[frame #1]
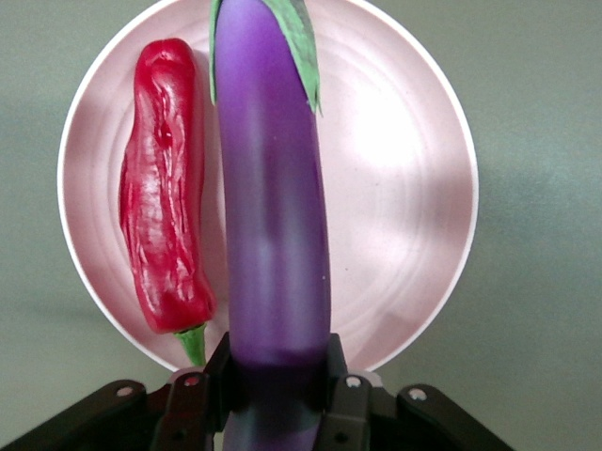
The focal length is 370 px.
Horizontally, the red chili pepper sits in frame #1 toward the left.
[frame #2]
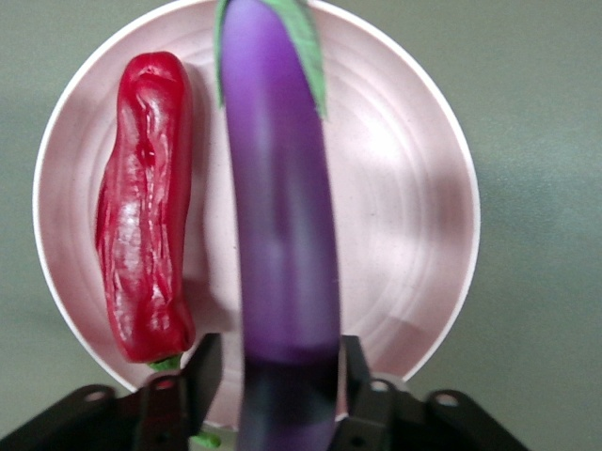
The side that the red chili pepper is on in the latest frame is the left.
